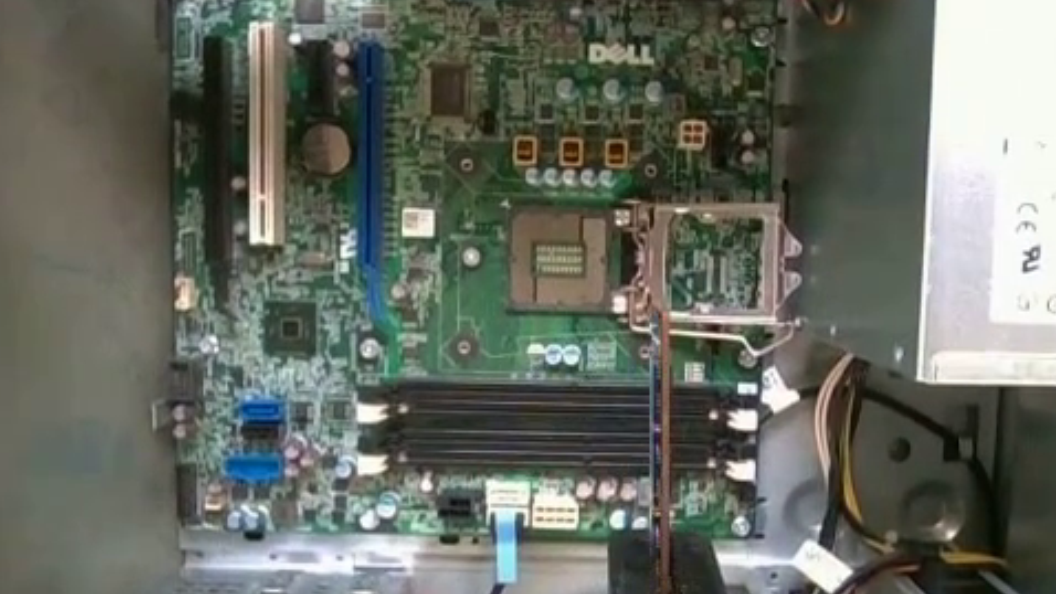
Would you mind estimating how wide the square processor socket at (560, 257) is, in cm? Just the number.
Answer:
4.0
